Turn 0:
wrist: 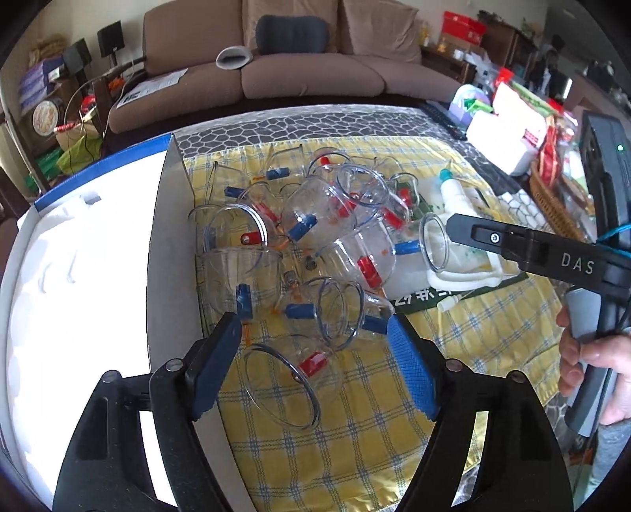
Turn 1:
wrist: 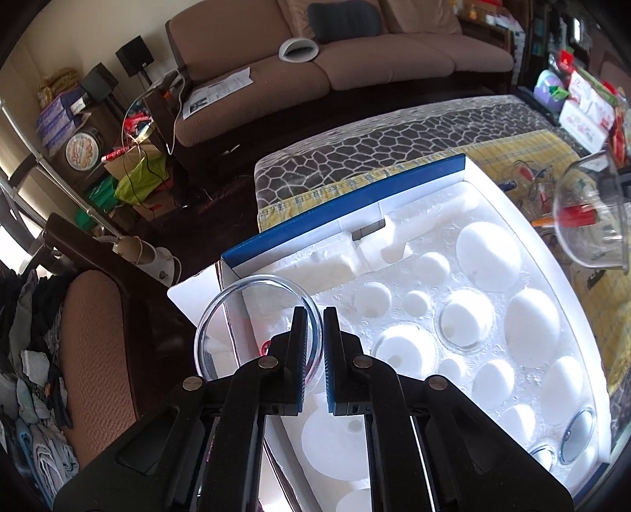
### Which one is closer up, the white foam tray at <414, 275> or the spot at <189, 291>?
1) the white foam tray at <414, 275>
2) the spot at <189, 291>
1

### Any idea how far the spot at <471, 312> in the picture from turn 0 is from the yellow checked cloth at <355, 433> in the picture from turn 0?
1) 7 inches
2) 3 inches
1

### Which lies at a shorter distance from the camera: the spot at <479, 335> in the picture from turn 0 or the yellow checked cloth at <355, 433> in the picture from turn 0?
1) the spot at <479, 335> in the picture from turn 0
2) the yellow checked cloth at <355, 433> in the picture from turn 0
2

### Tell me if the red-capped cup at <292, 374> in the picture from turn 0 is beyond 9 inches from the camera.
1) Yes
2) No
2

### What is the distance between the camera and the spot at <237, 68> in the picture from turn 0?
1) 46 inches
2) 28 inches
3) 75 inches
2

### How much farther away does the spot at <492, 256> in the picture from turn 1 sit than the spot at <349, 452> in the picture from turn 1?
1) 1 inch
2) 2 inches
2

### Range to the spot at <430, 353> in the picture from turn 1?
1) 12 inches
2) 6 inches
2

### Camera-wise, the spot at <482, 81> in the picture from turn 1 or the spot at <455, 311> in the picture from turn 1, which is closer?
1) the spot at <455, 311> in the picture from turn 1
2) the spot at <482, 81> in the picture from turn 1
1

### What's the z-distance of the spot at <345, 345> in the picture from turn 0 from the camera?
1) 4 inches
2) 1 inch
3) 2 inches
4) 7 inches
4

